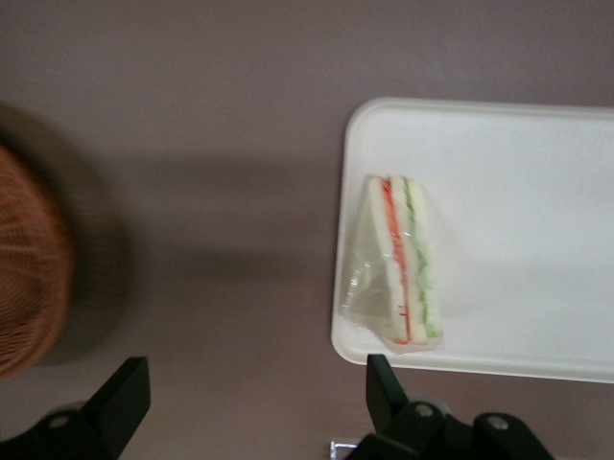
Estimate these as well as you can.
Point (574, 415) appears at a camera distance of 41.0cm.
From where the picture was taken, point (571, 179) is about 33.6cm away.
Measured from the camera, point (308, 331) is 40.1cm away.
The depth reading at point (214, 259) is 38.3cm.
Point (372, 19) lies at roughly 31.0cm from the camera.
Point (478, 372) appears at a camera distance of 39.6cm.
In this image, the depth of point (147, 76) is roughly 33.4cm.
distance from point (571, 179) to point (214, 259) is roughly 34.8cm
